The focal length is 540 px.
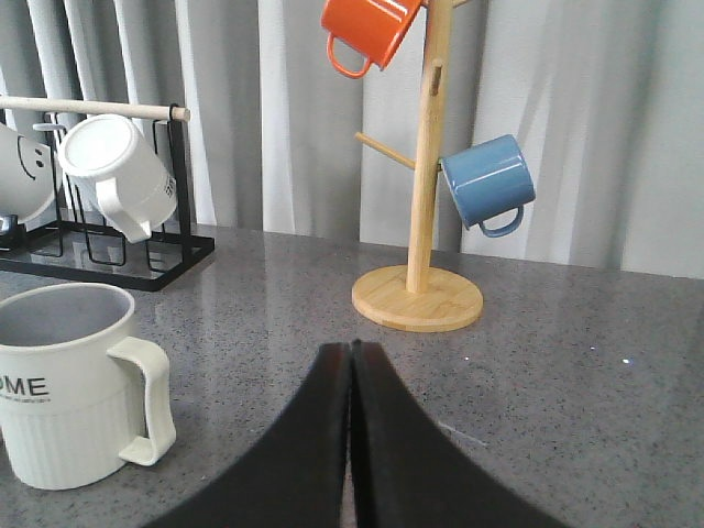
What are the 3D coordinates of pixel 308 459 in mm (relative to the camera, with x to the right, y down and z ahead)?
(-5, 28, 74)

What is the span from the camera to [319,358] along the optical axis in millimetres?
113

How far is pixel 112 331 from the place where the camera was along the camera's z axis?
0.301 meters

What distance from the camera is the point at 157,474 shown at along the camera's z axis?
1.091 ft

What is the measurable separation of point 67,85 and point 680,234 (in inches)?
31.24

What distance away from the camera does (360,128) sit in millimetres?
696

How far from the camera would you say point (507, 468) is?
34.4cm

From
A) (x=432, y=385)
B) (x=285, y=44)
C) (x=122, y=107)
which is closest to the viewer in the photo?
(x=432, y=385)

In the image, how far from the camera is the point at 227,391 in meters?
0.412

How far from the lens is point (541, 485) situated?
0.332m

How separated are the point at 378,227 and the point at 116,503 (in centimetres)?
47.3

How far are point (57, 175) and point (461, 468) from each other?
0.626m

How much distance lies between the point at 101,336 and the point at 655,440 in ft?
1.180

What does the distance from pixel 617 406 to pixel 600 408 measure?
1.5 cm

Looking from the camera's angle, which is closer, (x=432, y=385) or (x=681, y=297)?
(x=432, y=385)

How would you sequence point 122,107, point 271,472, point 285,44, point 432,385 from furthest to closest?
1. point 285,44
2. point 122,107
3. point 432,385
4. point 271,472

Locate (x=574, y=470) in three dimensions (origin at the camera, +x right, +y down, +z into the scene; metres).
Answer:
(0.143, 0.138, 0.344)

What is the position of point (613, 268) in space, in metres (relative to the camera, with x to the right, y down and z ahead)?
(0.322, 0.022, 0.663)

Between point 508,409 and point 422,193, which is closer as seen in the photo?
point 508,409

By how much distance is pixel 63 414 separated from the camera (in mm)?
298

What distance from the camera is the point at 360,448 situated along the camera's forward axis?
89 mm

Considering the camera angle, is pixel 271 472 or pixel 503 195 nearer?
pixel 271 472

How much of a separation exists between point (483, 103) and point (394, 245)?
0.674 ft
